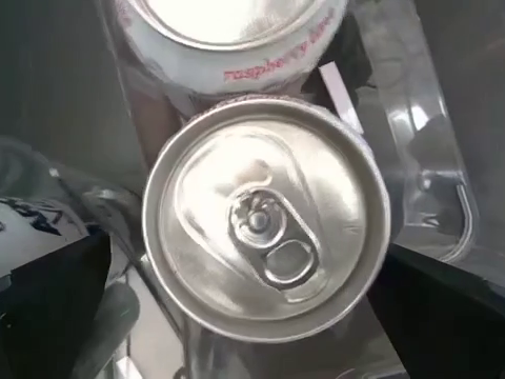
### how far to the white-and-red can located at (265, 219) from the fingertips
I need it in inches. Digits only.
0.9

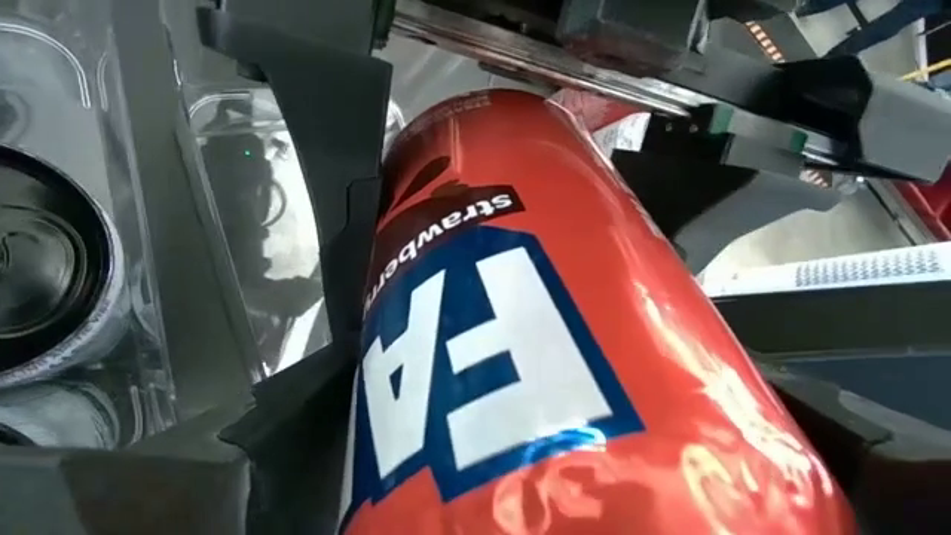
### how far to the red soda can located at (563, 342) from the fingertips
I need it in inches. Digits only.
1.9

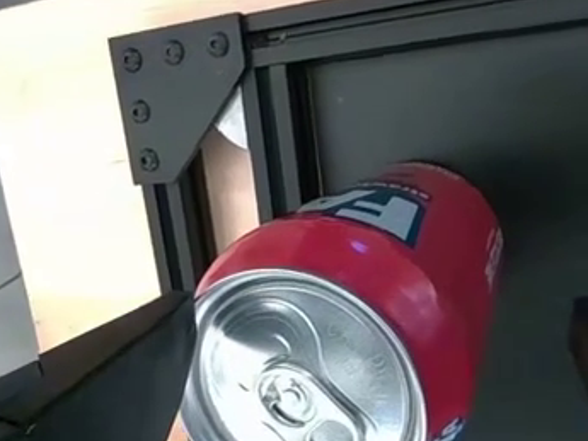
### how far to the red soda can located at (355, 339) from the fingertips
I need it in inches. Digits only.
0.5

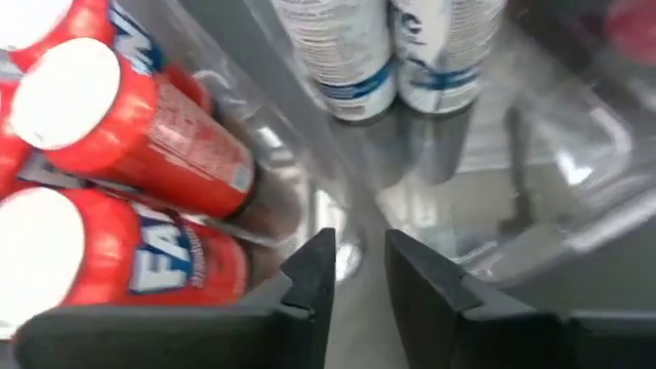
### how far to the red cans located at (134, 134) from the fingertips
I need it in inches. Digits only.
4.3

